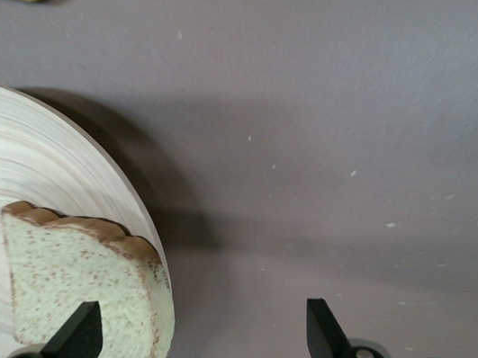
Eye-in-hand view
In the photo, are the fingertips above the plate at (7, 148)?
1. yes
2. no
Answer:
2.
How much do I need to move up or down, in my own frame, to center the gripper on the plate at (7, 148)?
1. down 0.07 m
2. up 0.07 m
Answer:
2.
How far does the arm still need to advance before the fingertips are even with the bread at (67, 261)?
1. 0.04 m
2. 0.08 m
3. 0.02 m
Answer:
2.
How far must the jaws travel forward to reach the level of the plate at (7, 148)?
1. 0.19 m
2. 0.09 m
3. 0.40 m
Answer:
2.
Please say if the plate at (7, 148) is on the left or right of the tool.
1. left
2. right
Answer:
1.
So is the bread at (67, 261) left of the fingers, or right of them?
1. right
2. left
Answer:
2.
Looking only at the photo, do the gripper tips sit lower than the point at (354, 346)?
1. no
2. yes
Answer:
1.
